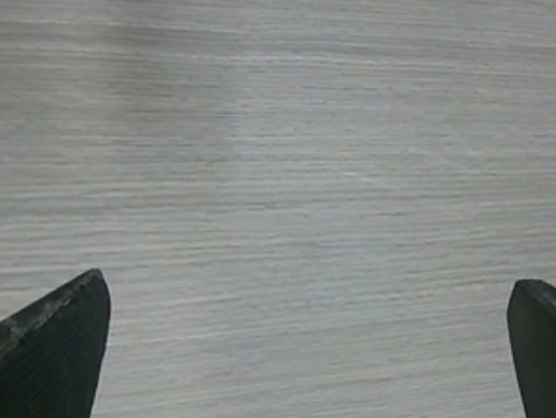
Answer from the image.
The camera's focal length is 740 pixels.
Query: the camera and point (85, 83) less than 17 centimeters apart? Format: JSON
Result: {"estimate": false}
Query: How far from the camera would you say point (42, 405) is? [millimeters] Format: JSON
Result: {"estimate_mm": 114}
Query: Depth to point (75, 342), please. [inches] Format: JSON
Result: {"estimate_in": 5}
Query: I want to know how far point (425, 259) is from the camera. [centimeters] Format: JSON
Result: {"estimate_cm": 34}
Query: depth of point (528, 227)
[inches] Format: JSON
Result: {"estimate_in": 14}
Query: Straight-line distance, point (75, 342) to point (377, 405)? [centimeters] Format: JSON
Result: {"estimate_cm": 25}
